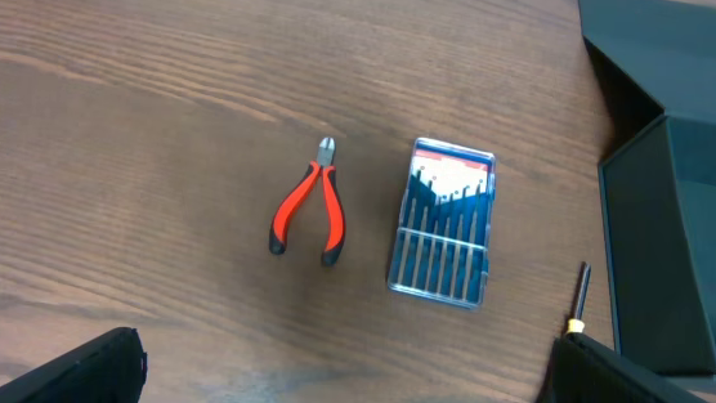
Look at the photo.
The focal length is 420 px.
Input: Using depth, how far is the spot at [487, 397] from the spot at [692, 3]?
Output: Close to 497 mm.
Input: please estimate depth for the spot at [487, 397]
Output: About 289 mm.
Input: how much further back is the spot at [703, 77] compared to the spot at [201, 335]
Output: Close to 105 mm.
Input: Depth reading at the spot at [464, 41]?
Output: Roughly 425 mm.
